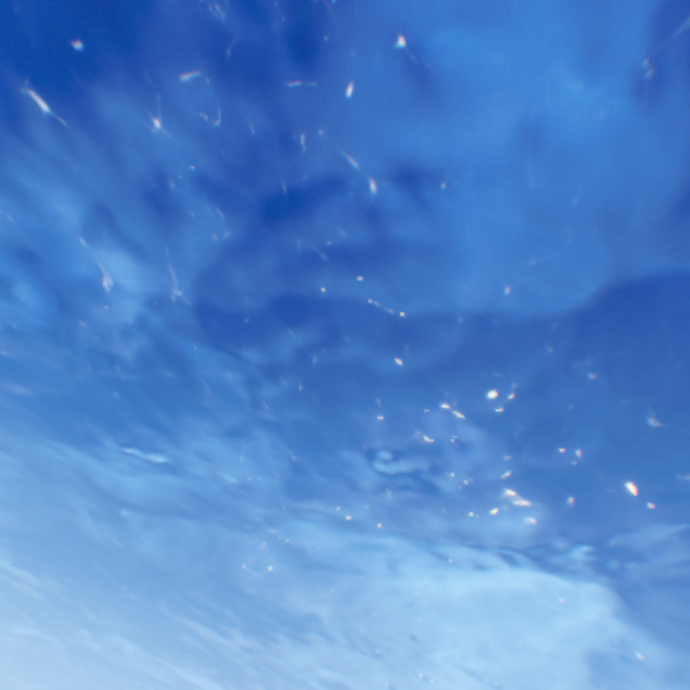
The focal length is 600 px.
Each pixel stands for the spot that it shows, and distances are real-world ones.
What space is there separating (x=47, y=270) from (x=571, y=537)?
1098cm

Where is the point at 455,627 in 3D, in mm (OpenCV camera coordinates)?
(2952, 7767, 16271)

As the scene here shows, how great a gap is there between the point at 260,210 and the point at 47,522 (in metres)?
15.9

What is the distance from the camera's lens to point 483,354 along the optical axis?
930 cm

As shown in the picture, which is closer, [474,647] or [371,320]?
[371,320]

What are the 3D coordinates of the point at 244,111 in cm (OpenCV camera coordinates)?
(-126, -277, 745)

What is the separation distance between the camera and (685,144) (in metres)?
6.86

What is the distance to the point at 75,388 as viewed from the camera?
12470 mm

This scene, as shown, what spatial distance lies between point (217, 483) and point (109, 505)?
4.83 metres

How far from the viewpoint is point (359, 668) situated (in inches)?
822

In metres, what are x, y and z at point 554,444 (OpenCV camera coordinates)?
(3.32, 1.68, 10.31)

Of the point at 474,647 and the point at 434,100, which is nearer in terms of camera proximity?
the point at 434,100

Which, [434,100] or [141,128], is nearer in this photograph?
[434,100]

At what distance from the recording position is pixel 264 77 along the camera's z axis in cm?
713

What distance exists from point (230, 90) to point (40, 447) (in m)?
11.7

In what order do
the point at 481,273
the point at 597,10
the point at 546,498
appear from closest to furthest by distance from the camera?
1. the point at 597,10
2. the point at 481,273
3. the point at 546,498

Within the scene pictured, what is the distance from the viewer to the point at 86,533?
60.8 feet

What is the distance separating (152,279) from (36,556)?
17944mm

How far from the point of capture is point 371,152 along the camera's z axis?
295 inches

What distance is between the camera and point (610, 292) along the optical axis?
8170 millimetres

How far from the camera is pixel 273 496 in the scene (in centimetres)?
1370

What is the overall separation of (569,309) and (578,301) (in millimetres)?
155

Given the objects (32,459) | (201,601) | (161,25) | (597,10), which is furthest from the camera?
(201,601)
